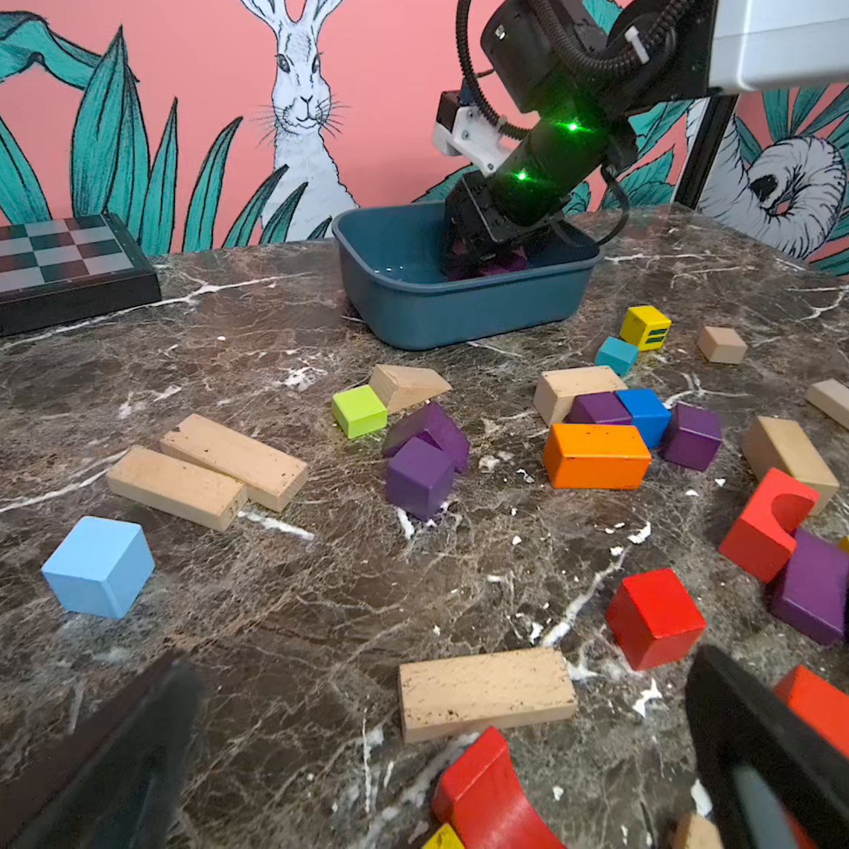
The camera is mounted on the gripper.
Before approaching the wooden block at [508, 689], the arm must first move three centimetres right and twelve centimetres down.
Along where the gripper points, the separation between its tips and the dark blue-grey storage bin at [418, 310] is thirty-three centimetres.
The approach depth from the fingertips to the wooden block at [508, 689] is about seven centimetres.
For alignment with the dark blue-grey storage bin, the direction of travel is left.
